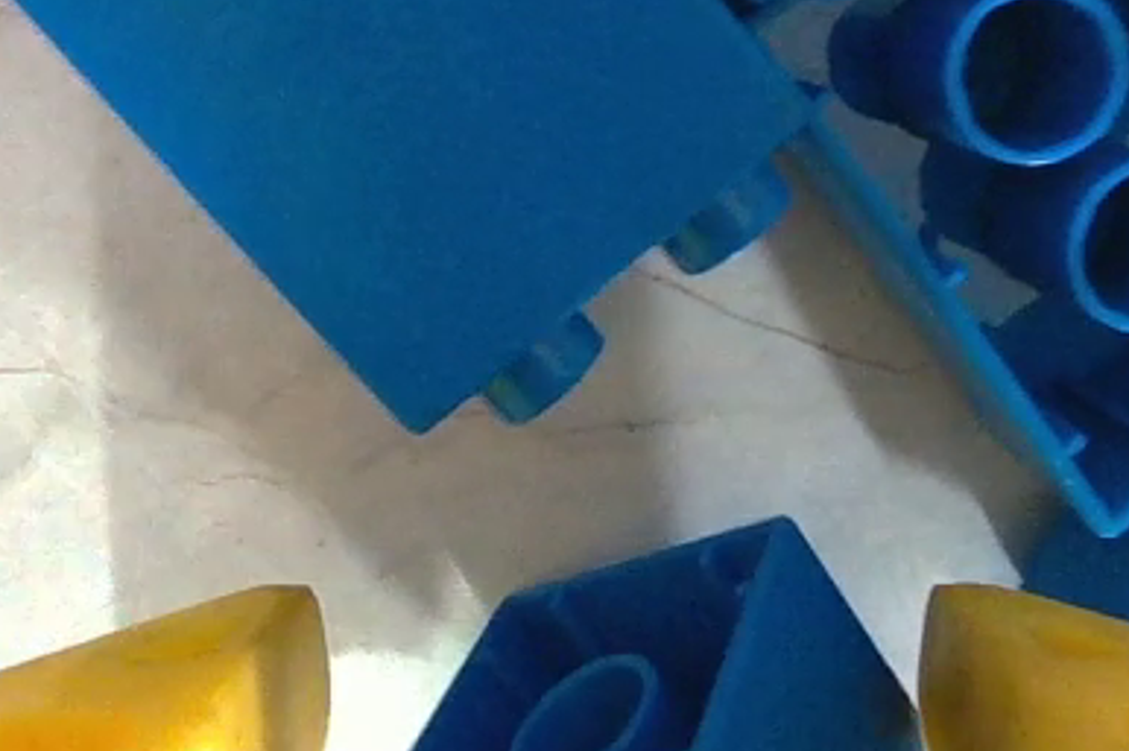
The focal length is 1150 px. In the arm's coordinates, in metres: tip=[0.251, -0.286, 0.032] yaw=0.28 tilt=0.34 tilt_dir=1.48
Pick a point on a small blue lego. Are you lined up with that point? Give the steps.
Small blue lego: pixel (580, 729)
Where the gripper would land: (622, 648)
Gap right in the image ≈ -0.005 m
Gap up in the image ≈ -0.002 m
Image right, in the arm's axes = (cos(yaw), sin(yaw)) = (cos(0.28), sin(0.28)) = (0.961, 0.276)
Image up, in the arm's axes = (-sin(yaw), cos(yaw)) = (-0.276, 0.961)
Move = gap right × image right + gap up × image up = -0.005 × (0.961, 0.276) + (-0.002) × (-0.276, 0.961) = (-0.004, -0.003) m
New position = tip + move = (0.251, -0.286) + (-0.004, -0.003) = (0.247, -0.289) m
Distance to move = √((-0.004)² + (-0.003)²) = 0.005 m
Lined up (within 0.02 m)? 0.005 < 0.02, so yes
